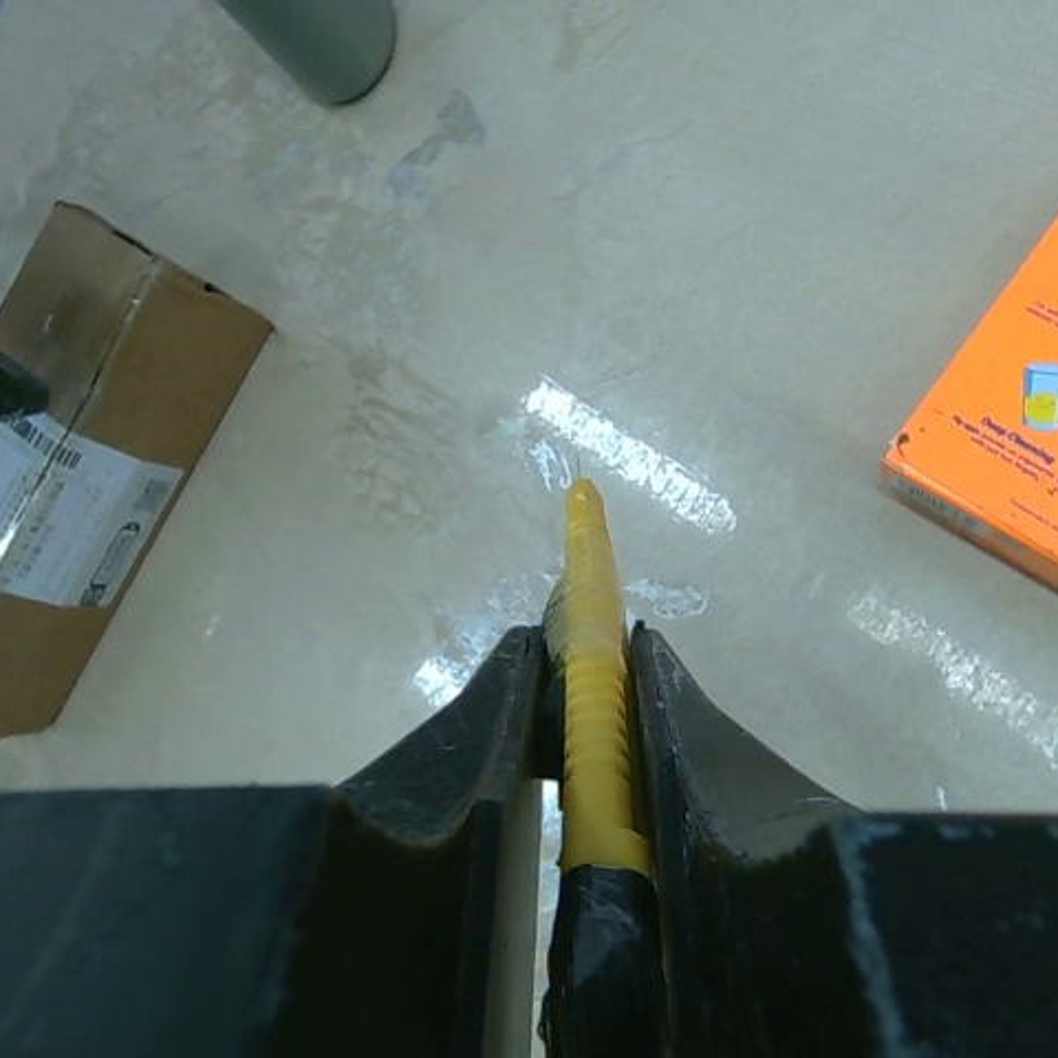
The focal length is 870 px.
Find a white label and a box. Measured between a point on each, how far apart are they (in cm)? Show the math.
White label: pixel (40, 512), depth ≈ 36.0 cm
Box: pixel (12, 545), depth ≈ 35.6 cm
Gap in the image plane ≈ 1.7 cm
Depth gap = 36.0 - 35.6 = 0.4 cm
Total distance = sqrt(gap in the image plane^2 + depth gap^2) = sqrt(1.7^2 + 0.4^2) = 1.7 cm
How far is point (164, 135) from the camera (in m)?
0.466
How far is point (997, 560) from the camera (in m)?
0.298
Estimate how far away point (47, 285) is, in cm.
37.0
